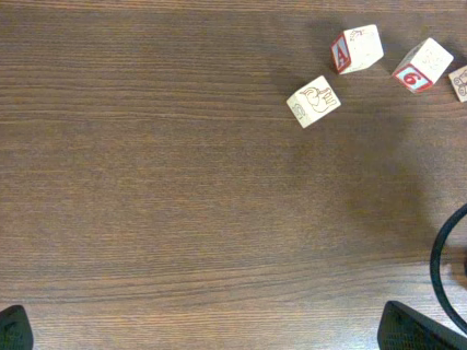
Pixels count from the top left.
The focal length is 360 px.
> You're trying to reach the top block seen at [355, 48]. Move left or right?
right
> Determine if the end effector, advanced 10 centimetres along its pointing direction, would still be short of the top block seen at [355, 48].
yes
